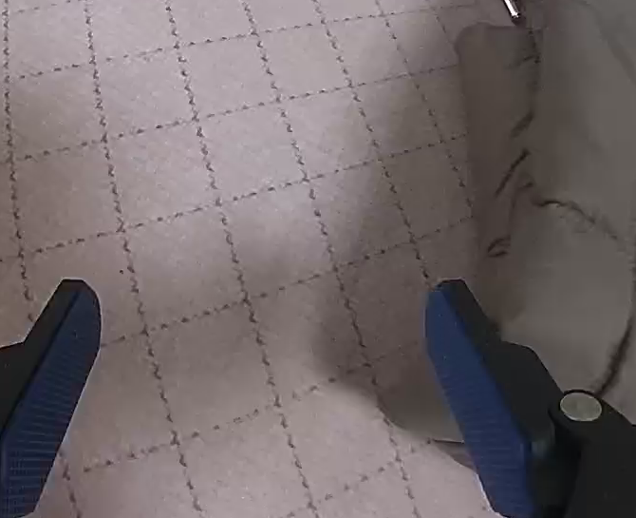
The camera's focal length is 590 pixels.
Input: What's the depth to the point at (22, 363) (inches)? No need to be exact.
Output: Somewhere near 3 in.
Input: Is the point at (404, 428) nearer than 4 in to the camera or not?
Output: no
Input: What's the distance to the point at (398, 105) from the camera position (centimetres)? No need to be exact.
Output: It's roughly 24 cm from the lens.
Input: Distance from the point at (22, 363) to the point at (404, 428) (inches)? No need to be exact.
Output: The distance is about 6 in.
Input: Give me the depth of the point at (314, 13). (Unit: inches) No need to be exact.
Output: Approximately 10 in.
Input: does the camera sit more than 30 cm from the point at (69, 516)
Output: no
